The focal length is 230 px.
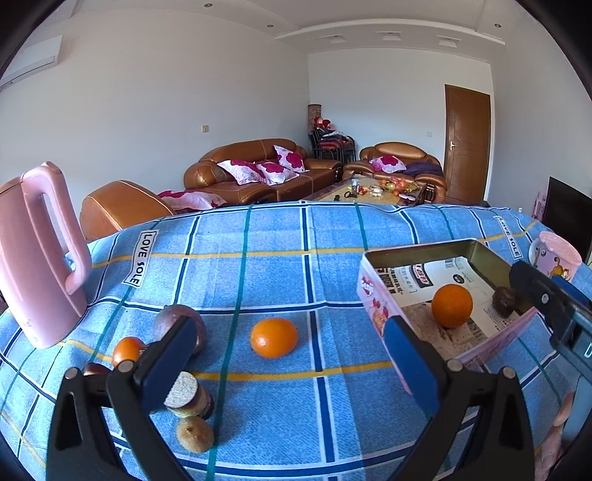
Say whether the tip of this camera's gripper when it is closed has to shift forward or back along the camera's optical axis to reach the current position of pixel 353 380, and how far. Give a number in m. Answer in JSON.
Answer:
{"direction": "forward", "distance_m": 0.019}

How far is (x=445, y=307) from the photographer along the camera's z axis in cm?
17.2

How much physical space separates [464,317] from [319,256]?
184 mm

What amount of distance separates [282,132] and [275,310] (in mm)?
3714

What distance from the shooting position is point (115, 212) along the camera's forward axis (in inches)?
30.53

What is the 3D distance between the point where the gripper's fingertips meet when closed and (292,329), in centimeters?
5.6

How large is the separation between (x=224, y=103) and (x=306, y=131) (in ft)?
6.507

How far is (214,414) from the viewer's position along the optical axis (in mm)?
129

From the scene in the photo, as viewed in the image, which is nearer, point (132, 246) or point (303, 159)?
point (132, 246)

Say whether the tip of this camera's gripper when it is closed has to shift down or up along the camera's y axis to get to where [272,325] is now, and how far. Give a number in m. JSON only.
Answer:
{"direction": "down", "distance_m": 0.023}

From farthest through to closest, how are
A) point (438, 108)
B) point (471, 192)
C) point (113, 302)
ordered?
point (471, 192), point (438, 108), point (113, 302)

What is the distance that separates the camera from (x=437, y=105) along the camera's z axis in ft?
8.600

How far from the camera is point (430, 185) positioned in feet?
8.229

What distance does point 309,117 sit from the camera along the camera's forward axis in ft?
12.536

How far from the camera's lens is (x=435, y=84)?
244.2cm

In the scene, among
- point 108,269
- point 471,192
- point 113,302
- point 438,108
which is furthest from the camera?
point 471,192

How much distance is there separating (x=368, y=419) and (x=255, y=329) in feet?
0.369

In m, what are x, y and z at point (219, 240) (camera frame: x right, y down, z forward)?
(-0.092, -0.017, 0.290)

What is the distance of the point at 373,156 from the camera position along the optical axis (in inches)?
129.14

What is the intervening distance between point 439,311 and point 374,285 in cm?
7.3

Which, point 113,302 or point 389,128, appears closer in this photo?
point 113,302

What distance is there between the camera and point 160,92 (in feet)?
5.184

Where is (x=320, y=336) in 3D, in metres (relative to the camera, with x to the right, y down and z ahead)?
(0.028, 0.076, 0.195)

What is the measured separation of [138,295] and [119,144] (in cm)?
209.5

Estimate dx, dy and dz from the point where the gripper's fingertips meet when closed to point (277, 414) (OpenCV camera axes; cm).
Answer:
(-0.8, 7.9, 0.0)

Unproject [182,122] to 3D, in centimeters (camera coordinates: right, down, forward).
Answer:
(-114.8, -140.8, 194.4)
